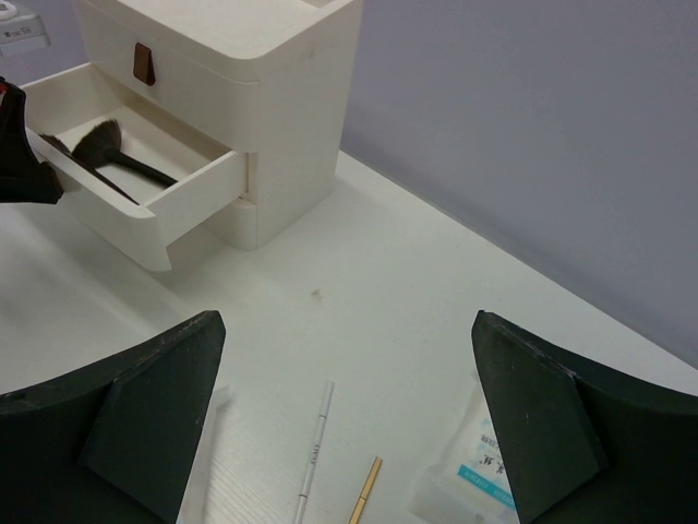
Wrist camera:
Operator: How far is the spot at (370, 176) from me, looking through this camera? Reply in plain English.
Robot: It's about 692mm away.
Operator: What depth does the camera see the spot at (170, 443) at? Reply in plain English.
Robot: It's roughly 106mm from the lens.
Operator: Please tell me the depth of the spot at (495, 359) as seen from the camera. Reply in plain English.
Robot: Approximately 124mm.
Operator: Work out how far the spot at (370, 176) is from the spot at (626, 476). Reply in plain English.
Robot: The distance is about 649mm.
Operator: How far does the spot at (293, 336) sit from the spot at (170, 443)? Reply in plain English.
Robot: Approximately 375mm.
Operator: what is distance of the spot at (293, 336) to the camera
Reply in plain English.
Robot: 479mm, roughly.
